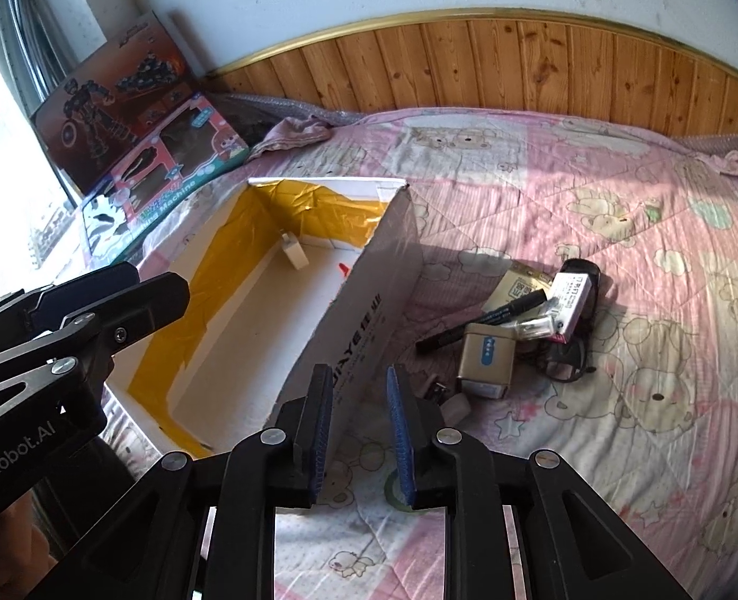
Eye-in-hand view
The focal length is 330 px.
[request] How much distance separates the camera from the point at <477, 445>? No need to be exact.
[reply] Looks like 8 cm.
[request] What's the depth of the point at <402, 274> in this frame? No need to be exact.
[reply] That's 33 cm.
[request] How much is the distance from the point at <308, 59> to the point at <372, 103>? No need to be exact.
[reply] Roughly 18 cm.
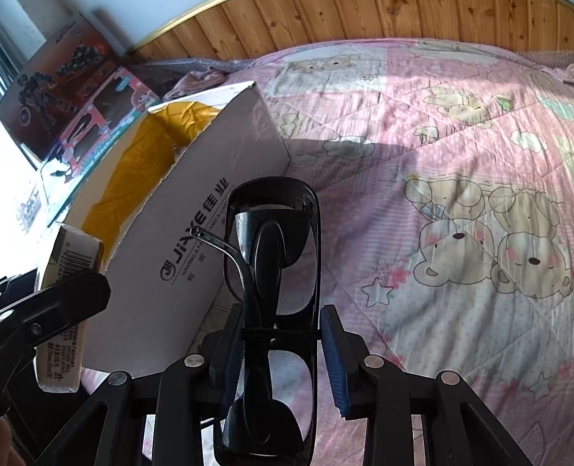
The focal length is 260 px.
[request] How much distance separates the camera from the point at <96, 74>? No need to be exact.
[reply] Looks like 57 cm.
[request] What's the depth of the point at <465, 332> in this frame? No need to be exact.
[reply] That's 16 cm.
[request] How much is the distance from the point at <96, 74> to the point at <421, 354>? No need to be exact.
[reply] Roughly 105 cm.
